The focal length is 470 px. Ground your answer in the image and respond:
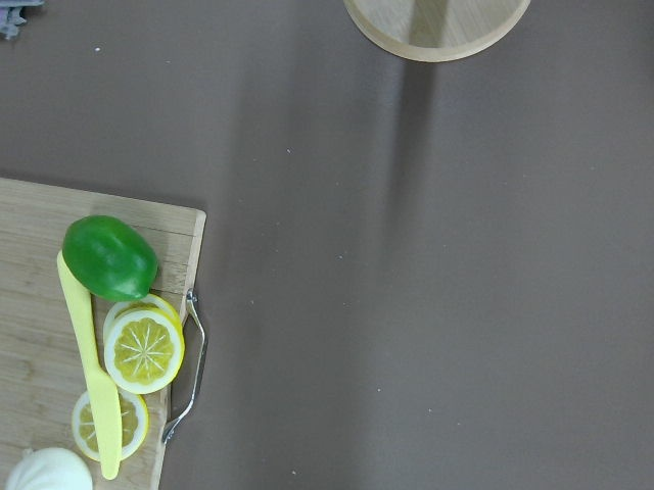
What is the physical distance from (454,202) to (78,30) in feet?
1.105

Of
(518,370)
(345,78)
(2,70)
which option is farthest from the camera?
(2,70)

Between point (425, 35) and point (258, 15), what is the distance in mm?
133

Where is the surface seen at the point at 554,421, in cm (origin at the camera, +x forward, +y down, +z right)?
(33.5, 12.6, 16.0)

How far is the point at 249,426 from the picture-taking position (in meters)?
0.355

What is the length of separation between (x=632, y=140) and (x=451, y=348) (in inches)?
7.89

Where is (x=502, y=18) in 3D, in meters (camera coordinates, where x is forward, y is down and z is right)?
(0.346, -0.165, 0.127)

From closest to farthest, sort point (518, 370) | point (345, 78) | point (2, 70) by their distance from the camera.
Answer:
point (518, 370) < point (345, 78) < point (2, 70)

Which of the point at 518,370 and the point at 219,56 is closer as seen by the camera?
the point at 518,370

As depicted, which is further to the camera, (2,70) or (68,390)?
(2,70)

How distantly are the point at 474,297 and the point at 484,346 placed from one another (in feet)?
0.118

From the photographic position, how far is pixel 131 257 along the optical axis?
31.6cm

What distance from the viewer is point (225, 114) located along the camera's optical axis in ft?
1.222

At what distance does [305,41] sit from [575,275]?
0.882ft

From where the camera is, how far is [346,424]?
0.348 m

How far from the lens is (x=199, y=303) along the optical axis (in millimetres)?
365

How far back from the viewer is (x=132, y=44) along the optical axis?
384 millimetres

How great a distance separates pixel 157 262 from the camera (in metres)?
0.338

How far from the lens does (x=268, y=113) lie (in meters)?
0.369

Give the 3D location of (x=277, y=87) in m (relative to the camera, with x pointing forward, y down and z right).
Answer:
(0.370, -0.122, -0.040)

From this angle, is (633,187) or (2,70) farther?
(2,70)

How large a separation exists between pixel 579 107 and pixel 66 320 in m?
0.418

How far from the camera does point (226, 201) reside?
368mm
